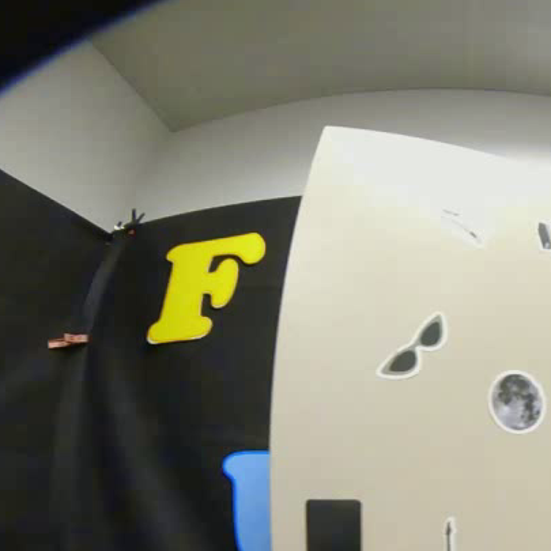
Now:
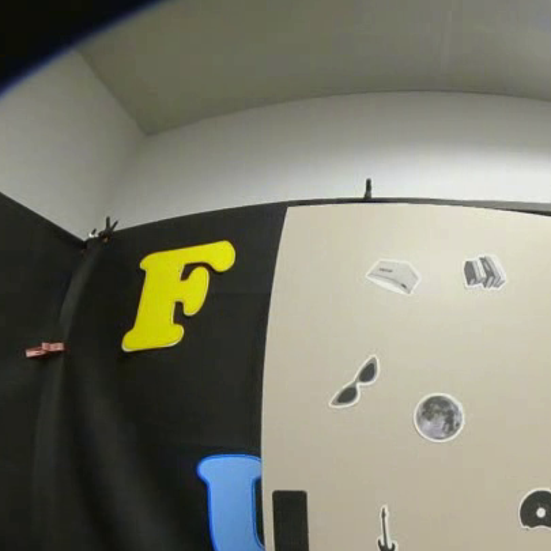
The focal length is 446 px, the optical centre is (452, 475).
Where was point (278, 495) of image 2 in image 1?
[316, 502]
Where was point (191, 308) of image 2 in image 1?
[219, 300]
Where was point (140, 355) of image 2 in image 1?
[167, 348]
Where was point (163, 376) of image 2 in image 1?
[190, 369]
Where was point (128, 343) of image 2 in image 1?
[154, 335]
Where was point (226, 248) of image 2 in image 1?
[256, 240]
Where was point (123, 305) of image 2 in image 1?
[149, 297]
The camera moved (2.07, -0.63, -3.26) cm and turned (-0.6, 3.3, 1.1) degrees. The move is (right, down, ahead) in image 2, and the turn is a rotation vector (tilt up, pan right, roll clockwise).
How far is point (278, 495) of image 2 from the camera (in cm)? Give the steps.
Same point in image 1: (316, 502)
Lens distortion: too large to triangulate
Depth by eye ≈ 35.0 cm
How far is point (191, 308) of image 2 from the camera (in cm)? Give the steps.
Same point in image 1: (219, 300)
Lens distortion: too large to triangulate
Depth by eye ≈ 78.0 cm
